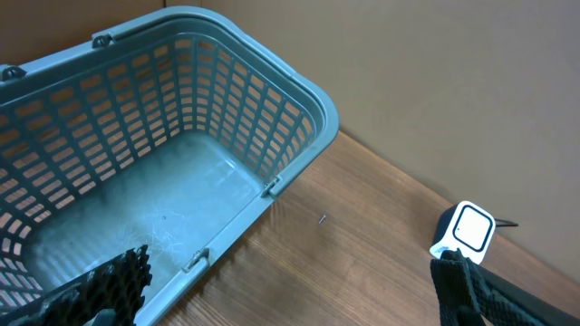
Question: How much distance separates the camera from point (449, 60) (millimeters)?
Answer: That's 526 millimeters.

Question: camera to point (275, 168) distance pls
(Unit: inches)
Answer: 21.1 inches, roughly.

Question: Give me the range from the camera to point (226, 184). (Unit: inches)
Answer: I'd say 22.6 inches.

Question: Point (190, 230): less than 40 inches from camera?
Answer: Yes

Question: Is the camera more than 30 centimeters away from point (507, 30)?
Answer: Yes

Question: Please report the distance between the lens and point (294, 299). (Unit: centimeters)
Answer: The camera is 51.9 centimeters from point (294, 299).

